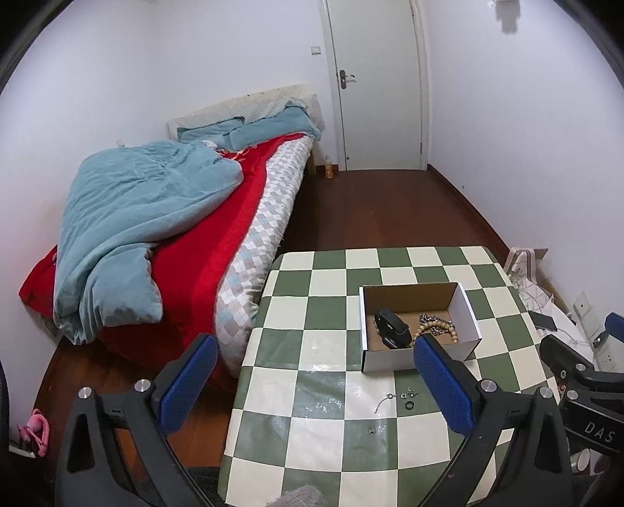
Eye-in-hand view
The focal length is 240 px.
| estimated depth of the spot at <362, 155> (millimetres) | 2210 |
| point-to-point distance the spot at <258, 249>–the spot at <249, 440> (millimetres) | 470 |
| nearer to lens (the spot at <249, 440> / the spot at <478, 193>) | spot at <249, 440> |
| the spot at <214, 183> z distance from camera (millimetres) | 764 |
